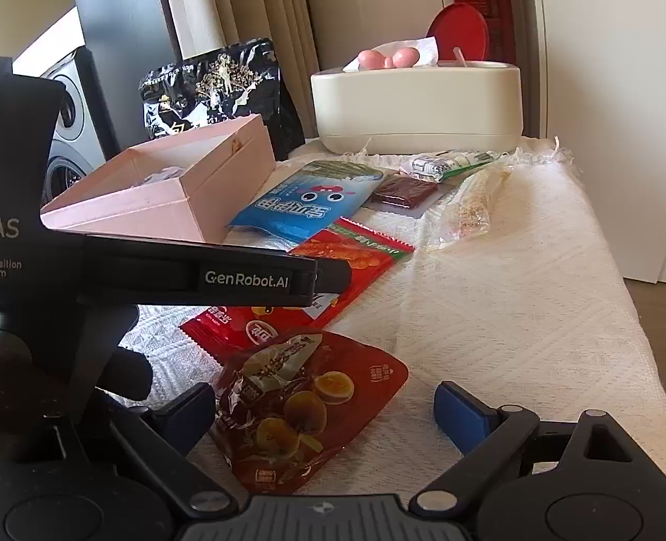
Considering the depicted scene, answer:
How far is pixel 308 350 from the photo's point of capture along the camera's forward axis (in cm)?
15.1

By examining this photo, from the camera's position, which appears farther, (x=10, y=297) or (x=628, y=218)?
(x=628, y=218)

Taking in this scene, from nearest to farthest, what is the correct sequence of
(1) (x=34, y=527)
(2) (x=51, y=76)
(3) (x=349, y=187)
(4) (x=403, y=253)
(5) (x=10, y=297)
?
(1) (x=34, y=527) → (5) (x=10, y=297) → (4) (x=403, y=253) → (3) (x=349, y=187) → (2) (x=51, y=76)

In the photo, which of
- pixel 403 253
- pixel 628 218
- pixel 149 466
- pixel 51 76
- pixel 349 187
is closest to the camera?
pixel 149 466

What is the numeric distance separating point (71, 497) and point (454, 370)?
156mm

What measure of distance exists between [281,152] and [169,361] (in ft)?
1.111

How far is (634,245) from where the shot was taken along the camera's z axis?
848 millimetres

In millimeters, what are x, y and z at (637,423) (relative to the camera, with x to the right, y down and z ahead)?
(133, 63, 118)

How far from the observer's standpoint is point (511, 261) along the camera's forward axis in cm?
22.7

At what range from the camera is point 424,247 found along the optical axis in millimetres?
253

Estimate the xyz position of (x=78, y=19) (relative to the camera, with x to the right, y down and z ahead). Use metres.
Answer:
(-0.579, -0.600, 0.605)

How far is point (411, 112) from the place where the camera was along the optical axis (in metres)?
0.381

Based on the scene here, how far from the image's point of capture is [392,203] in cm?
31.3

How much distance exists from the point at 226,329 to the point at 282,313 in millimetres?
32

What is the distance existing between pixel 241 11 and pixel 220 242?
0.485 metres

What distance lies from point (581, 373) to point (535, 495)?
12.8 centimetres

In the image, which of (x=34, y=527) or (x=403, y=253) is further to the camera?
(x=403, y=253)

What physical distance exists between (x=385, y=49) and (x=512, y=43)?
83.9 cm

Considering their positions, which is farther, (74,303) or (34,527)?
(74,303)

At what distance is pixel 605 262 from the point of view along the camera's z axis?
211 millimetres

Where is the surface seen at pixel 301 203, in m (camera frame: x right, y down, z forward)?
(-0.025, -0.054, 0.307)

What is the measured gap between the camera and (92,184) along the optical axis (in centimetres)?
37.7

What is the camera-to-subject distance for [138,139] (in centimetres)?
76.1
